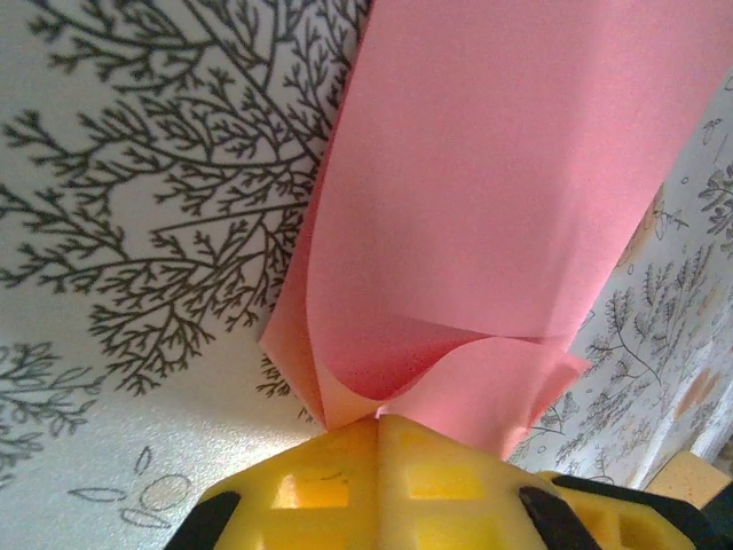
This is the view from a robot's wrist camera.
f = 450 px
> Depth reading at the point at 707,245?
Roughly 0.170m from the viewpoint.
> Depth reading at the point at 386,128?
Roughly 0.065m from the viewpoint.
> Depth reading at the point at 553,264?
Roughly 0.106m from the viewpoint.
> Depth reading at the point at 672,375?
Roughly 0.228m from the viewpoint.
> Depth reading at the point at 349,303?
Roughly 0.075m from the viewpoint.
